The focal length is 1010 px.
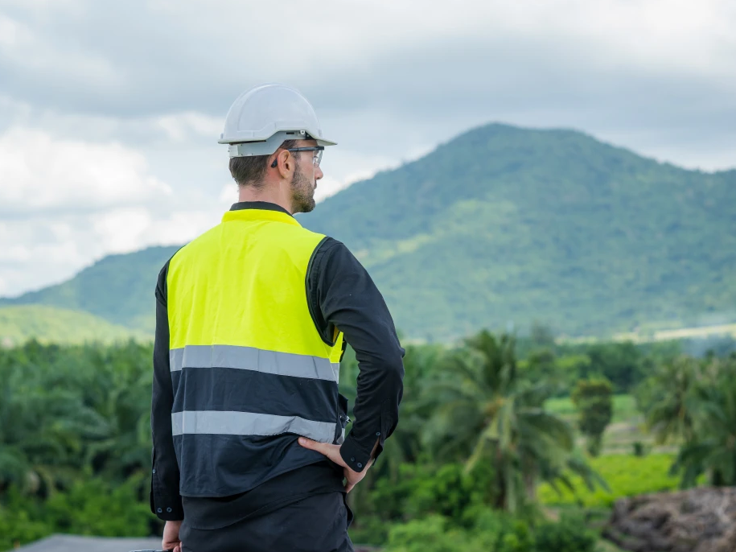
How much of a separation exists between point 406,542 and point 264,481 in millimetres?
38474

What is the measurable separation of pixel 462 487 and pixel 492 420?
3.83 metres

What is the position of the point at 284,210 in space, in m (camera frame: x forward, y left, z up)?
(3.41, 0.28, 0.22)

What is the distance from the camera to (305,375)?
3.17m

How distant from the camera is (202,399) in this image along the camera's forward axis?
10.6ft

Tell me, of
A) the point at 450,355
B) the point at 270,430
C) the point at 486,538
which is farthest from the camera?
the point at 450,355

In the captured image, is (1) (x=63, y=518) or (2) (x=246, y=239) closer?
(2) (x=246, y=239)

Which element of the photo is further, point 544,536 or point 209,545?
point 544,536

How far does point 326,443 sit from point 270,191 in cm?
87

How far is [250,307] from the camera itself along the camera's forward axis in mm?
3190

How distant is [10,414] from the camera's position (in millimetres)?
47066

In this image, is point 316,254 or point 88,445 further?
point 88,445

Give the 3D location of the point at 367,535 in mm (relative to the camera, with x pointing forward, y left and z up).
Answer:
(51925, 50, -13255)

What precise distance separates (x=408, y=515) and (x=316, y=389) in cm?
5179

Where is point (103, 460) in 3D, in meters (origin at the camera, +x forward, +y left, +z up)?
(53.61, 14.11, -9.84)

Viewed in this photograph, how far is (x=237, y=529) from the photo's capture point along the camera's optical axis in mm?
3180

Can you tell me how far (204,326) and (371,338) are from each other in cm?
59

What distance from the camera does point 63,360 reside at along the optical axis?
71.5 meters

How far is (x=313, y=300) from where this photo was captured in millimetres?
3192

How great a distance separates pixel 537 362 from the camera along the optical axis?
55.3 metres

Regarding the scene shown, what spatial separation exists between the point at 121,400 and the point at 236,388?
51.3m

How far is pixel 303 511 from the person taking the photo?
3.15 meters

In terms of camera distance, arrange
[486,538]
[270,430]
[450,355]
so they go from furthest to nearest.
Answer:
[450,355]
[486,538]
[270,430]
